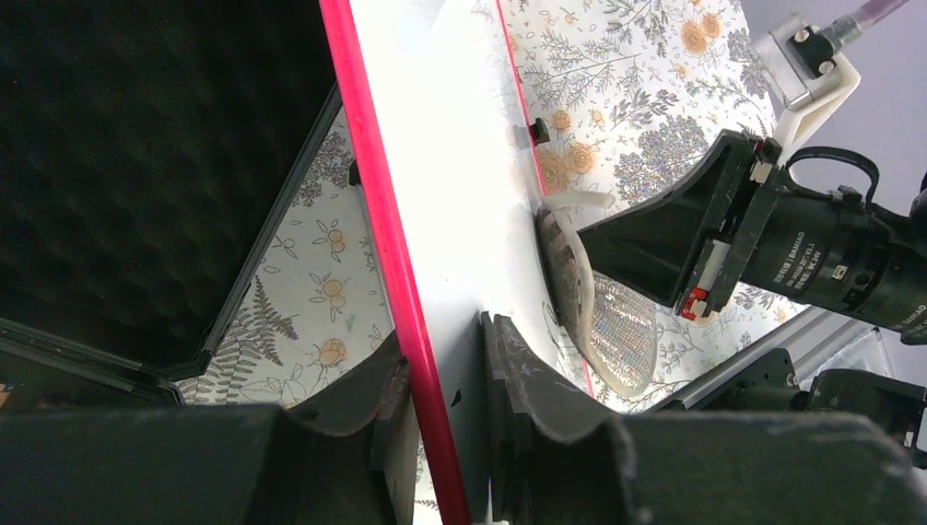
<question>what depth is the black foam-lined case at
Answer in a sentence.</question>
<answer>From the viewpoint of this photo, the black foam-lined case is 198 millimetres away.</answer>
